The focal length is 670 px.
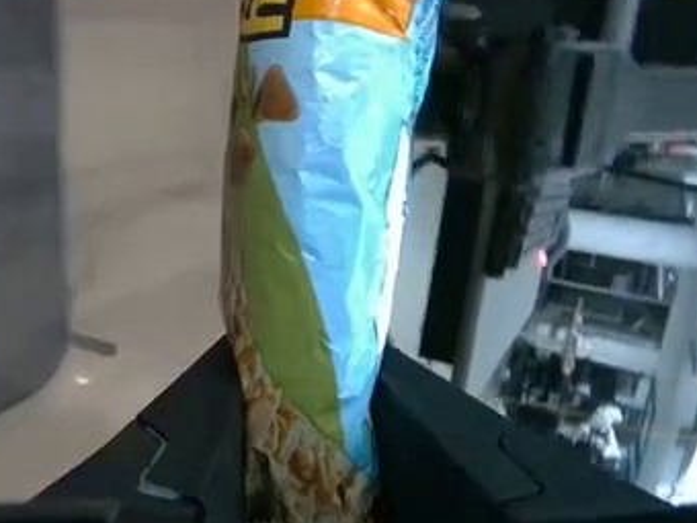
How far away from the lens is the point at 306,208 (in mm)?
79

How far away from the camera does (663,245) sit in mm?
4982

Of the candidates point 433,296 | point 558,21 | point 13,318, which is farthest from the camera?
point 433,296

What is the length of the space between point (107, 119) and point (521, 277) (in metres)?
0.72

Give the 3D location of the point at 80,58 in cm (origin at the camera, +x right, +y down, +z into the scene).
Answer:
(-9.6, -7.3, 22.5)

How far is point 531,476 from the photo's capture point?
66 millimetres

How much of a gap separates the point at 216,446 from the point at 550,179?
34.4cm

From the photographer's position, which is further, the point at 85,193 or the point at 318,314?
the point at 85,193

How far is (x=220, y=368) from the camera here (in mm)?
90

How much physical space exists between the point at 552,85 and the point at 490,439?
1.046ft

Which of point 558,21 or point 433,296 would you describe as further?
point 433,296

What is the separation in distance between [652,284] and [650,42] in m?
4.53

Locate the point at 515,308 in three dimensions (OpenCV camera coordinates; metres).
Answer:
(0.216, 0.062, 0.929)

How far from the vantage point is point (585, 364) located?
5.32m

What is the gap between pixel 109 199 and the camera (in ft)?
0.83

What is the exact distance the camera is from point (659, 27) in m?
0.90

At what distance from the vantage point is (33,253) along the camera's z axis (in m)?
0.22

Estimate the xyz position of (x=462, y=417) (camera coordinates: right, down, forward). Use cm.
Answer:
(1.2, 1.8, 7.9)

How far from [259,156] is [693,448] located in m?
5.59

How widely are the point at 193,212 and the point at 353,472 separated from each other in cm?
24.7

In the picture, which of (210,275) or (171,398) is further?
(210,275)

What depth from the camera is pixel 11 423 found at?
22.7cm

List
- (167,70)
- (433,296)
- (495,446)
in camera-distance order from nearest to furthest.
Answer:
(495,446)
(167,70)
(433,296)
